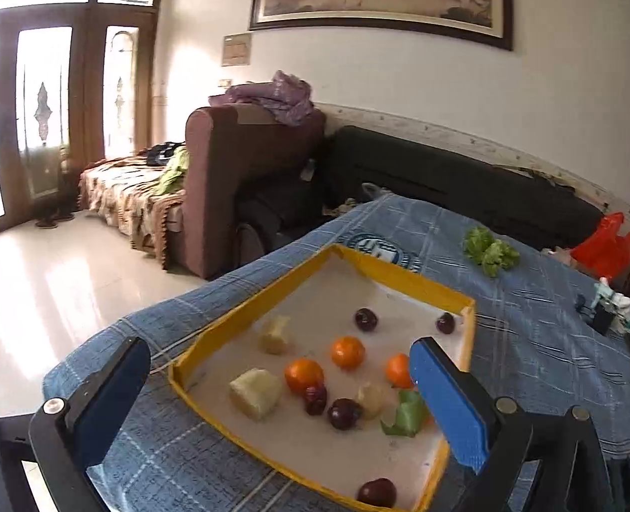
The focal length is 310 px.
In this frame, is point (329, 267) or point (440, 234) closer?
point (329, 267)

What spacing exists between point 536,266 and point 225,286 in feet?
2.28

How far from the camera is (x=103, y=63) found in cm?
198.8

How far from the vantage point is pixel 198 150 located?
1.27m

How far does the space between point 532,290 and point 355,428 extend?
19.36 inches

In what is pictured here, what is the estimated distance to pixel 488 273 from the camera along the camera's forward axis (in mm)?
542

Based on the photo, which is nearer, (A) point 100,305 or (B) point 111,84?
(A) point 100,305

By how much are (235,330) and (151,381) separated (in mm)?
102

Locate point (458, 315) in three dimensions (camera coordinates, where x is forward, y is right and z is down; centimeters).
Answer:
(39.9, 20.5, 8.4)

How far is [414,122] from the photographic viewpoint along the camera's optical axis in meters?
1.70

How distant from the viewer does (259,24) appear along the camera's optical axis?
188.2 centimetres

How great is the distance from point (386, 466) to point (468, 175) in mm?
1578

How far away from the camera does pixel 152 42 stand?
2.35 metres

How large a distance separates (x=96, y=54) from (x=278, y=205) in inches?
99.11

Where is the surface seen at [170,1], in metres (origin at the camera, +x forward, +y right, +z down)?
(2.143, -1.433, -2.700)

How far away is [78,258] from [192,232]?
0.93m

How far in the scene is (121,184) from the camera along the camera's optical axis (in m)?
1.72

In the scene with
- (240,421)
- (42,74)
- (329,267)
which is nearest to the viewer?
(240,421)

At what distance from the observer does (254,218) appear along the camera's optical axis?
1.47 meters

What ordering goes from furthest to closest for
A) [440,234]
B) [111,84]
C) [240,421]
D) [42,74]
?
[111,84] → [42,74] → [440,234] → [240,421]

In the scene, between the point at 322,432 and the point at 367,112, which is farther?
the point at 367,112

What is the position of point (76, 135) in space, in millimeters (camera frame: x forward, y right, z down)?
(2078, -2205, -1133)

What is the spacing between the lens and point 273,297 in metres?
0.35
